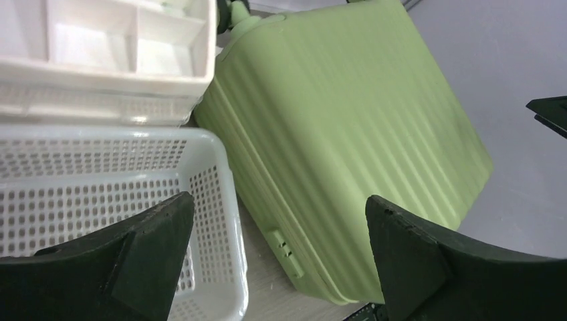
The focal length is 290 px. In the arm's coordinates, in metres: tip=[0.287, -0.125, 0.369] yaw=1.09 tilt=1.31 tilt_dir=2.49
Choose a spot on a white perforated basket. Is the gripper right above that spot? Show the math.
White perforated basket: at (85, 175)
Going straight down, the gripper lands at: (210, 227)
Gap right in the picture ~ -0.113 m
Gap up in the picture ~ 0.095 m
Picture right, in the arm's axes = (cos(yaw), sin(yaw)) = (cos(1.09), sin(1.09)) = (0.462, 0.887)
Picture up, in the arm's axes = (-sin(yaw), cos(yaw)) = (-0.887, 0.462)
Move = gap right * picture right + gap up * picture up = -0.113 * (0.462, 0.887) + 0.095 * (-0.887, 0.462) = (-0.136, -0.056) m
New position = tip + move = (0.287, -0.125) + (-0.136, -0.056) = (0.151, -0.181) m
Distance to move = sqrt((-0.136)**2 + (-0.056)**2) = 0.147 m
Lined up (within 0.02 m)? 0.147 >= 0.02, so no
